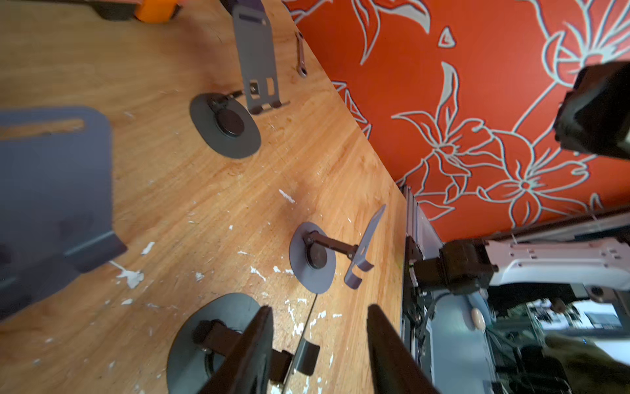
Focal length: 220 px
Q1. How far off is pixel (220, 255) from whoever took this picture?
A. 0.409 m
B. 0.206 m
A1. B. 0.206 m

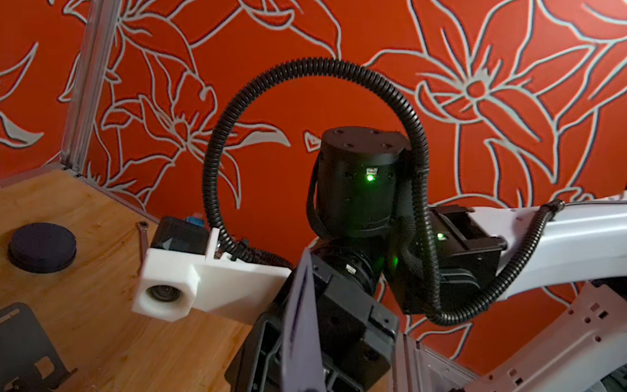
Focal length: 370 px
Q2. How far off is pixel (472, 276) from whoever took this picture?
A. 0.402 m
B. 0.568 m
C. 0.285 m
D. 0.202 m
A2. C. 0.285 m

